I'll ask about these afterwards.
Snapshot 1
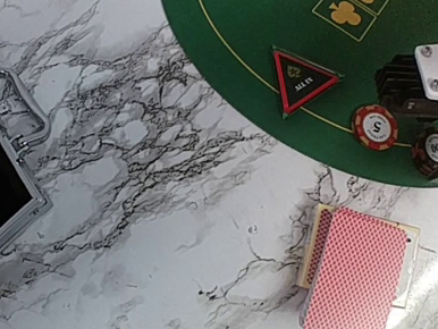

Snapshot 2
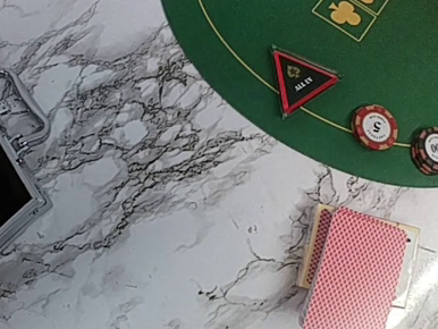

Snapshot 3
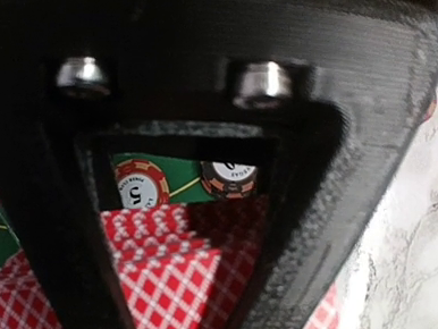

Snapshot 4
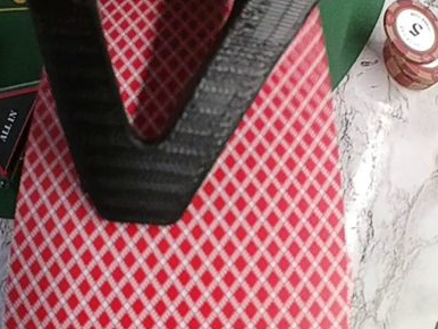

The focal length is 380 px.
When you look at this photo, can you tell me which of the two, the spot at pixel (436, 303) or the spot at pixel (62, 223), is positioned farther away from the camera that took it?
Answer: the spot at pixel (436, 303)
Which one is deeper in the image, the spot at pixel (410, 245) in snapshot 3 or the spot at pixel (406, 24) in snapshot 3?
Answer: the spot at pixel (410, 245) in snapshot 3
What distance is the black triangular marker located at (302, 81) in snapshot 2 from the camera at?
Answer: 12.9 inches
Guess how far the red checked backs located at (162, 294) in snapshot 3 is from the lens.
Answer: 2.2 inches
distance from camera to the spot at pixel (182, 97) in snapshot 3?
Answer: 1.7 inches
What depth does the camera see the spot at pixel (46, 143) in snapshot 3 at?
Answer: 1.6 inches
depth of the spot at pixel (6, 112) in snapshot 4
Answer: 8.0 inches
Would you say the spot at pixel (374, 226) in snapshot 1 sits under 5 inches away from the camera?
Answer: no
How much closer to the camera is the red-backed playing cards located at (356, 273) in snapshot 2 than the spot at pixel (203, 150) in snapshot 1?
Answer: 2.5 inches
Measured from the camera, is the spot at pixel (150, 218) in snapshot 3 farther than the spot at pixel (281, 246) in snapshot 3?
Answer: yes
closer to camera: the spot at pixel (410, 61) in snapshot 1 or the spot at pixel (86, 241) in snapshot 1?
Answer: the spot at pixel (410, 61) in snapshot 1
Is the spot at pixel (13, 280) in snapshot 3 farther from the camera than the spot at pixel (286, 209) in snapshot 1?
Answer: no
